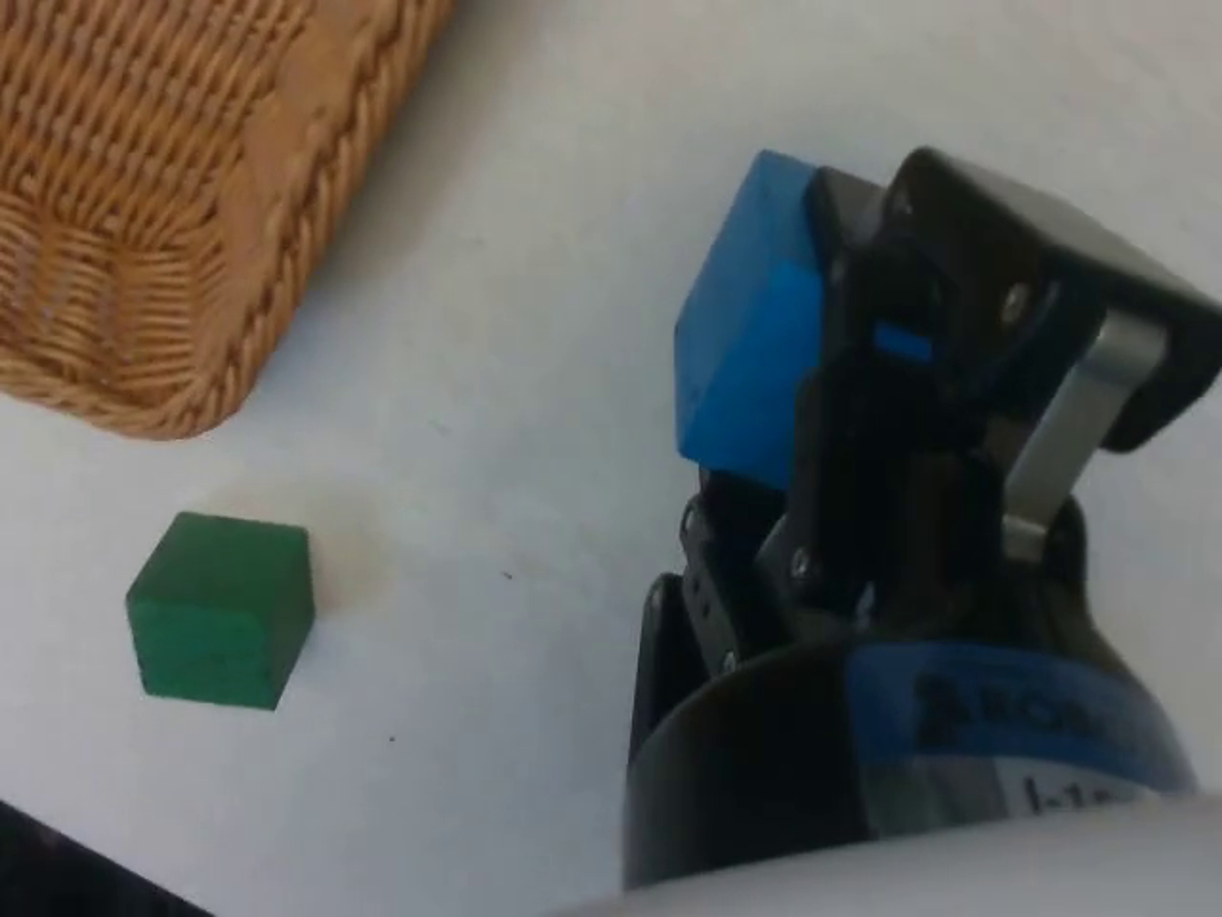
### Estimate the width of the green block seen at (222, 593): is it above 10 centimeters? Return JSON.
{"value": false}

### Answer up or down. In the frame, which way is the woven wicker basket seen at (188, 142) from the green block seen at (222, 593)? Return JSON.
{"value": "up"}

